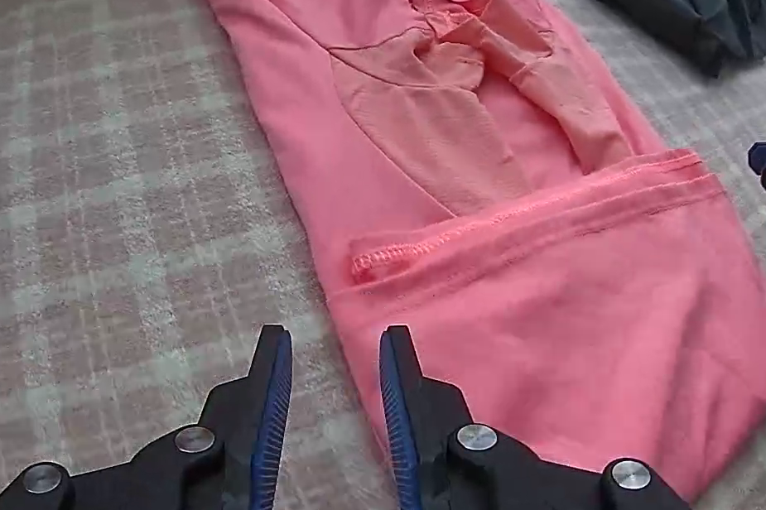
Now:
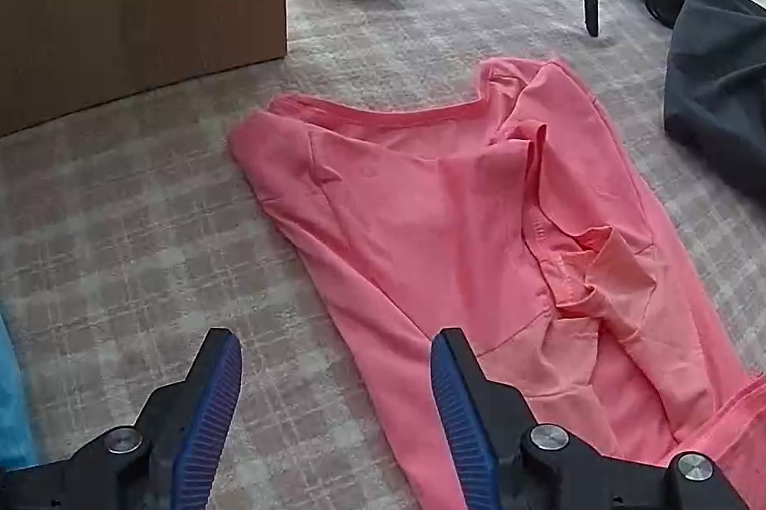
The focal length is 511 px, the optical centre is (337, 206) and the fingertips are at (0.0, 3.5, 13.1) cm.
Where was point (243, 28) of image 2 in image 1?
out of view
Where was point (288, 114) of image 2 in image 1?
out of view
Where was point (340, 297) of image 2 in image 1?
[232, 0]
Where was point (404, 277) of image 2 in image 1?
[294, 1]
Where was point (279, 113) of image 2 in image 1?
out of view
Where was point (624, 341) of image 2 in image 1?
[514, 77]
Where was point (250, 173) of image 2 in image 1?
out of view
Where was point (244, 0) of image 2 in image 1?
out of view
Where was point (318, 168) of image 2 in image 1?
out of view
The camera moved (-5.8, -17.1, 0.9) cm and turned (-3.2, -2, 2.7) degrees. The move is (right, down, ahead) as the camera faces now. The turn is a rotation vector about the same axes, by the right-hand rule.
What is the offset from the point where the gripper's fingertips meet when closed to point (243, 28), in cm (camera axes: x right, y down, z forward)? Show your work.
Match in image 1: out of view, so can't triangulate
Depth by eye ≈ 33.1 cm
Right of the camera ≈ -6.4 cm
Down from the camera ≈ -12.2 cm
Offset = (right, down, depth) − fingertips = (-6.4, -12.2, 33.1) − (0.0, 3.5, 13.1) = (-6.4, -15.7, 20.0) cm
Is that point where the fingertips would close? no
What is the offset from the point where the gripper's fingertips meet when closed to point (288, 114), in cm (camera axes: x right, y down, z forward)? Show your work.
Match in image 1: out of view, so can't triangulate
Depth by eye ≈ 30.9 cm
Right of the camera = (x − centre x) × depth ÷ focal length = (288 − 337) × 30.9 ÷ 511 = -3.0 cm
Down from the camera = (y − centre y) × depth ÷ focal length = (114 − 206) × 30.9 ÷ 511 = -5.6 cm
Offset = (right, down, depth) − fingertips = (-3.0, -5.6, 30.9) − (0.0, 3.5, 13.1) = (-3.0, -9.1, 17.8) cm
Is that point where the fingertips would close? no
